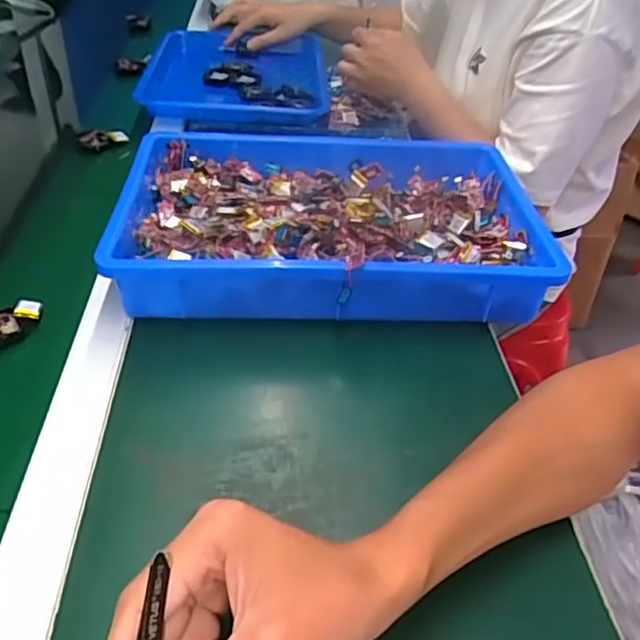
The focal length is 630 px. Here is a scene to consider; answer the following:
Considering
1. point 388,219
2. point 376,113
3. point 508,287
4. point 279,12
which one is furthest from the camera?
point 279,12

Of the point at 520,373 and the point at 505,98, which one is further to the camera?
the point at 520,373

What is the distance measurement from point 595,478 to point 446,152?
0.400m

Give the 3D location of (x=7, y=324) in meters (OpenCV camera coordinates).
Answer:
(-0.246, 0.004, 0.494)

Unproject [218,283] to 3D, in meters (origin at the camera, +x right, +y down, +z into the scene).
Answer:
(-0.078, -0.028, 0.482)

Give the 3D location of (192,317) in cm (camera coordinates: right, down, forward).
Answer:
(-10.3, -0.2, 50.8)

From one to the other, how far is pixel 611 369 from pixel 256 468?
23.9 centimetres

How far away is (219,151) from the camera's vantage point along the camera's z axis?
0.664 m

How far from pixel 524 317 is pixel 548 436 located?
0.594 feet

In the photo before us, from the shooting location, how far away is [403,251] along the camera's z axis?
53.0 centimetres

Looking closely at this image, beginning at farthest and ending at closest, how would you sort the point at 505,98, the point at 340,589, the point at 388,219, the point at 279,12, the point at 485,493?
the point at 279,12, the point at 505,98, the point at 388,219, the point at 485,493, the point at 340,589

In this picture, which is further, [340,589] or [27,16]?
[27,16]

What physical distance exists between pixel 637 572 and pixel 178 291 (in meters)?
0.551

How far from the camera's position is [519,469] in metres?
0.352

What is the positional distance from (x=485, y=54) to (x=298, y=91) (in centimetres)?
24.4

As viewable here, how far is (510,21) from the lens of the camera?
0.748 meters

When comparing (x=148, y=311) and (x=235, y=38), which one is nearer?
(x=148, y=311)

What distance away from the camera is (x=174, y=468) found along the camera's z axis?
1.313 feet

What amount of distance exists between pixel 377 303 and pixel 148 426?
0.196 meters

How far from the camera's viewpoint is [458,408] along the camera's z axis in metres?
0.461

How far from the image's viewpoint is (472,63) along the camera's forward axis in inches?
31.81

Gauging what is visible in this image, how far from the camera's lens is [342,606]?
0.270 m

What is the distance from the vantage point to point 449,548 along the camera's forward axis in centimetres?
31.1
